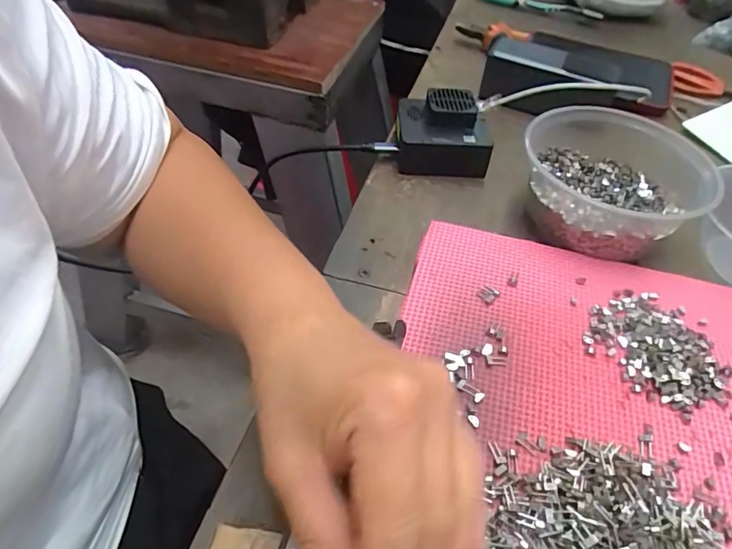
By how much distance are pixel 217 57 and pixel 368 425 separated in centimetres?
60.0

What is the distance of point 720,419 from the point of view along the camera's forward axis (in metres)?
0.25

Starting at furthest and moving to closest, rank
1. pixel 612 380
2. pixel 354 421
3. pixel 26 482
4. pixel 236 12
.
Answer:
pixel 236 12 → pixel 612 380 → pixel 26 482 → pixel 354 421

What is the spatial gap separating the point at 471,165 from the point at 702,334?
21.3 centimetres

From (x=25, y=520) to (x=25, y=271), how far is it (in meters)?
0.11

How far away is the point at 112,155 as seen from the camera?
0.27 meters

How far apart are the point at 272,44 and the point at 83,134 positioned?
457 mm

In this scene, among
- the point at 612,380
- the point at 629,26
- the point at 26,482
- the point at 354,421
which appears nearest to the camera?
the point at 354,421

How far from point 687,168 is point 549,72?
176mm

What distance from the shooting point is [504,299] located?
0.979 ft

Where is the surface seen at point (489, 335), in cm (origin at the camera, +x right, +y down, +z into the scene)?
(7.4, 3.6, 27.8)

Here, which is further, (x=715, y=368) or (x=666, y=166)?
(x=666, y=166)

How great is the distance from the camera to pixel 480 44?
1.907ft

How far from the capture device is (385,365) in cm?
16.9

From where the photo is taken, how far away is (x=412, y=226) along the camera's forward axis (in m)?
0.36

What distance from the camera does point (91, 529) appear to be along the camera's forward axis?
0.27 meters

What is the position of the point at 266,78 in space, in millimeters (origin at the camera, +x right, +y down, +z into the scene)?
(-122, -245, 608)

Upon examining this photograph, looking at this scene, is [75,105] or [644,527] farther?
[75,105]

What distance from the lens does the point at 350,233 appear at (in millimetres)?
360

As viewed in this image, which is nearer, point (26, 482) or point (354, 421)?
point (354, 421)

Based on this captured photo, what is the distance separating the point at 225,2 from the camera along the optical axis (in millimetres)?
604

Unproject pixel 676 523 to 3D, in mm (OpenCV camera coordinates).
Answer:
(136, 109, 199)

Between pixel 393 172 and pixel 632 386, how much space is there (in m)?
0.25
